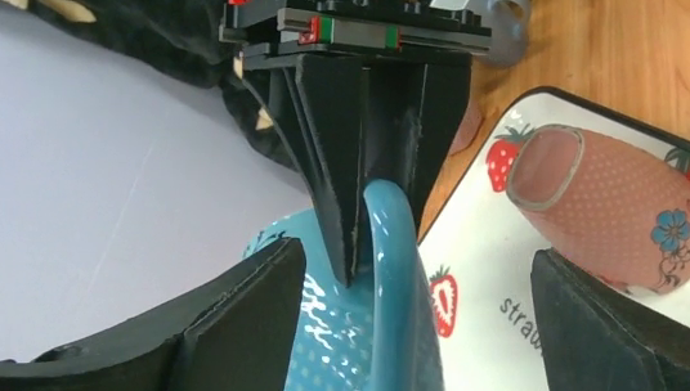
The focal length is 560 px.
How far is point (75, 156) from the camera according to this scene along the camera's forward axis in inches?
25.73

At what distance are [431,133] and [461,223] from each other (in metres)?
0.31

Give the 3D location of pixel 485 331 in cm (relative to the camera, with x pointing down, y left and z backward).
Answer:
(10.4, -10.9, -41.9)

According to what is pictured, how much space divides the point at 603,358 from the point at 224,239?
65.6cm

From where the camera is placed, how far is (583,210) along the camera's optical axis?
0.880ft

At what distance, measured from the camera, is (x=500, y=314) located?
41.3 cm

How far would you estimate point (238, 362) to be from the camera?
104mm

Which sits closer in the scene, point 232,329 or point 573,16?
point 232,329

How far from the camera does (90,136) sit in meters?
0.67

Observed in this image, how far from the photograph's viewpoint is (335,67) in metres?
0.18

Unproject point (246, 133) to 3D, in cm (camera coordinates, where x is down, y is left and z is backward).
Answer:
(-8.0, 12.3, -73.0)

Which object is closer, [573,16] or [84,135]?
[573,16]

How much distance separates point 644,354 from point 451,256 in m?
0.42

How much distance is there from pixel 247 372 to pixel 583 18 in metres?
0.47

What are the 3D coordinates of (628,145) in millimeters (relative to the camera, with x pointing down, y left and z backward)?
(-27, -154, -284)

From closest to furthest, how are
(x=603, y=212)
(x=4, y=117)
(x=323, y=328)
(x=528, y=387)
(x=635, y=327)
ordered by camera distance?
(x=635, y=327), (x=323, y=328), (x=603, y=212), (x=528, y=387), (x=4, y=117)

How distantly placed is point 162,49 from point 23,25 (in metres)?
0.14

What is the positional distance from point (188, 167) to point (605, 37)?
504 mm

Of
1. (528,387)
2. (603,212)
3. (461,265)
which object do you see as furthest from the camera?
(461,265)

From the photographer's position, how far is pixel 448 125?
0.20 metres

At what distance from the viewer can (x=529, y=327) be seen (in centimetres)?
38.3

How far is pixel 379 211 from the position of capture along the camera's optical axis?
0.18 meters

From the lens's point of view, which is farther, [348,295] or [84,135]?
[84,135]
